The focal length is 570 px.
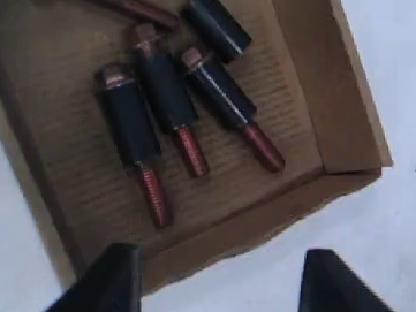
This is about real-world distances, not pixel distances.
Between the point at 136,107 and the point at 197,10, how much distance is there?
5.2 centimetres

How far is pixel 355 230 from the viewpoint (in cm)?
29.3

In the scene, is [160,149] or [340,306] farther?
[160,149]

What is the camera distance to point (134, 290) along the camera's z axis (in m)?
0.11

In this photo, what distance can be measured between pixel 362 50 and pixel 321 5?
5.8 centimetres

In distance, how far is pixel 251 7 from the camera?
0.895 feet

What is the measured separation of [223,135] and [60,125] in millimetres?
74

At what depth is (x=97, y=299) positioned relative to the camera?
0.09 m

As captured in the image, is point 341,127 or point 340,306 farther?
point 341,127

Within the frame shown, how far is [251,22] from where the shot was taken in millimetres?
273

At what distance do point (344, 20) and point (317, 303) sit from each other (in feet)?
0.57

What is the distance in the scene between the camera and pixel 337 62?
0.26m

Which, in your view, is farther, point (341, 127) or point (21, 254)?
point (341, 127)

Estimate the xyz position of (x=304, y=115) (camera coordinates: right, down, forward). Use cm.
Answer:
(4.8, -2.0, 28.3)

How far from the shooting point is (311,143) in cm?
28.4

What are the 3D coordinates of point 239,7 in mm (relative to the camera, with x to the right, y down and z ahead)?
(15, -71, 270)

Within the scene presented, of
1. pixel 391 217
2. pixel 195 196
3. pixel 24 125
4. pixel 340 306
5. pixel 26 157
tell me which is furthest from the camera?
pixel 391 217

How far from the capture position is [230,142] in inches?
10.53

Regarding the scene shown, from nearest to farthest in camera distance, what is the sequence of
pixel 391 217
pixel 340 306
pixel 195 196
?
pixel 340 306 → pixel 195 196 → pixel 391 217

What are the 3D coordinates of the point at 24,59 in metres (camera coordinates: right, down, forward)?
(-0.075, -0.040, 0.233)

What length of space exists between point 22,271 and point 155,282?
54 mm

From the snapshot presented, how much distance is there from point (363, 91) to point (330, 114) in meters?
0.02

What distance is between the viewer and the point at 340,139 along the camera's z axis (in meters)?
0.27
